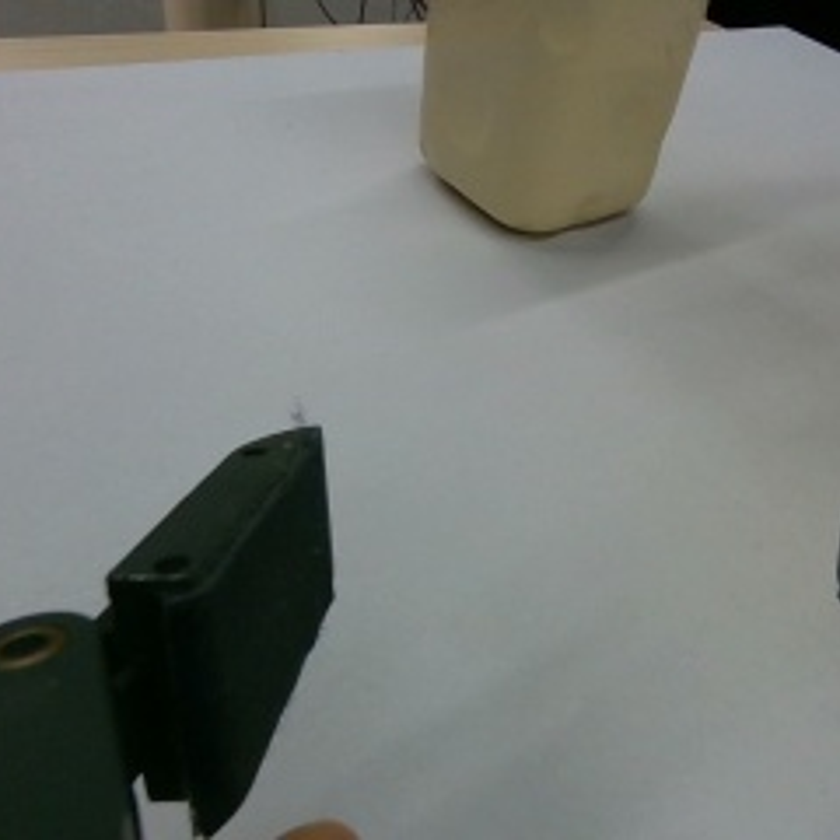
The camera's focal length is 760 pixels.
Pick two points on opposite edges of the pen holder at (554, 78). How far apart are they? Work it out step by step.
Real size ≈ 9.9 cm
Opposite edges: (421, 117), (670, 117)
Apparent size = 670 - 421 = 249 px
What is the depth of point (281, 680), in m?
0.080
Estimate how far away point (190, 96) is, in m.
0.353
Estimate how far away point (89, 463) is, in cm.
19.3
